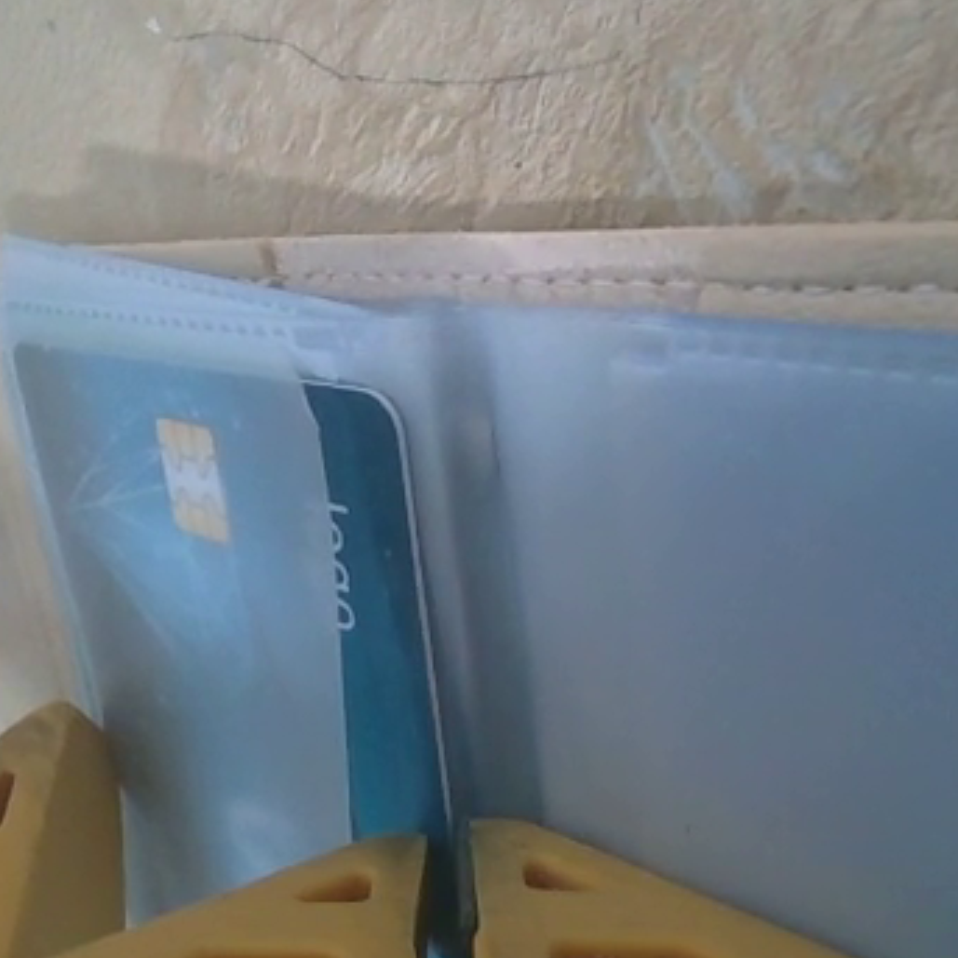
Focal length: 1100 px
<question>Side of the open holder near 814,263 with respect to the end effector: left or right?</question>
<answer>The answer is right.</answer>
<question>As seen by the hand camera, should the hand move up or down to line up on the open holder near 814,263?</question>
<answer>Camera frame says up.</answer>
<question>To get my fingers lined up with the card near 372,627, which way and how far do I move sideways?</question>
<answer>Estimate: 6 mm to the left.</answer>
